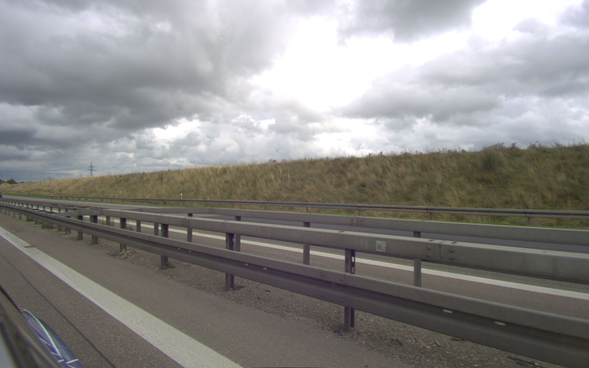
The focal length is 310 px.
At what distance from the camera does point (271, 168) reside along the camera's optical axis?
41823mm

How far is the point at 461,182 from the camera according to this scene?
24.1 m

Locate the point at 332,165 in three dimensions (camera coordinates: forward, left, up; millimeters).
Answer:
(35257, -4971, 1914)

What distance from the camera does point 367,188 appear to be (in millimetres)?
28356

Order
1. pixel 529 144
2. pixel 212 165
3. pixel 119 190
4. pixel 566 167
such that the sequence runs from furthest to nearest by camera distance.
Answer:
1. pixel 119 190
2. pixel 212 165
3. pixel 529 144
4. pixel 566 167

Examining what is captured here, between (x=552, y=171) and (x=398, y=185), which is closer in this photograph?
(x=552, y=171)

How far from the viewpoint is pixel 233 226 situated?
1312cm

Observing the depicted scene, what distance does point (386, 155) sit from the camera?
1294 inches

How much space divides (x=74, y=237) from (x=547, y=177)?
90.2ft

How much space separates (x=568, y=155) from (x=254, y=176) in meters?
31.6

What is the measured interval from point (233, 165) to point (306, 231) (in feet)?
126

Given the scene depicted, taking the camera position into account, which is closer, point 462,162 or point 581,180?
point 581,180

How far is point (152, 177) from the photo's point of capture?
64.1 meters

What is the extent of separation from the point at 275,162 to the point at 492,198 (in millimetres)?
27979

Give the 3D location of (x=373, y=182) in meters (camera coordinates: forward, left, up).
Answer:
(28.87, -7.92, 0.09)

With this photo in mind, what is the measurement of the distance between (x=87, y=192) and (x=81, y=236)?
253ft

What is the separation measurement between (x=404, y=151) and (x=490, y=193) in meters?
10.6

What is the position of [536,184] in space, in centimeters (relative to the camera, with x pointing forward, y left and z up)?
(2099, -1692, -11)

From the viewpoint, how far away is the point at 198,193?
4413 centimetres

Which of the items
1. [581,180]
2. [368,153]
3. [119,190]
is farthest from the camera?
[119,190]

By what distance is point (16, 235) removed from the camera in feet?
36.1

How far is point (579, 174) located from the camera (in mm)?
20247
